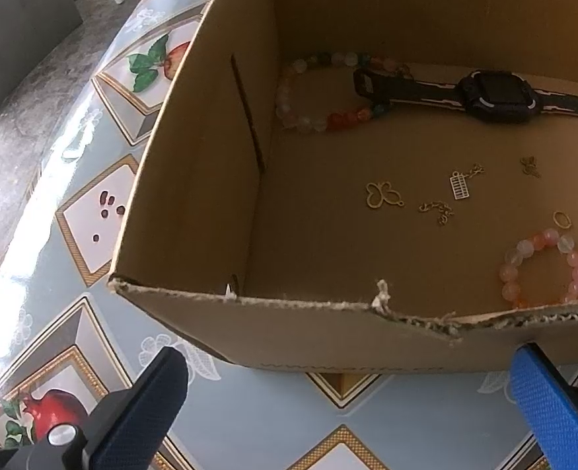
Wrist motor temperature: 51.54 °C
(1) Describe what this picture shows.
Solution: An open cardboard box holding beaded bracelets, a dark watch and several small gold-coloured charms sits on a surface with a fruit-patterned covering, with gripper fingers at the bottom edge.
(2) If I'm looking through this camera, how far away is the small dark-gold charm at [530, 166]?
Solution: 21.8 cm.
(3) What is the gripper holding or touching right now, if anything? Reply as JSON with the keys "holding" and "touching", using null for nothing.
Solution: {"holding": null, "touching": null}
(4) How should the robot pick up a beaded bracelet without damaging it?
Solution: Grip gently, lift slowly, don't stretch it.
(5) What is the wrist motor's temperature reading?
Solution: The wrist motor temperature reads 51.54 °C.
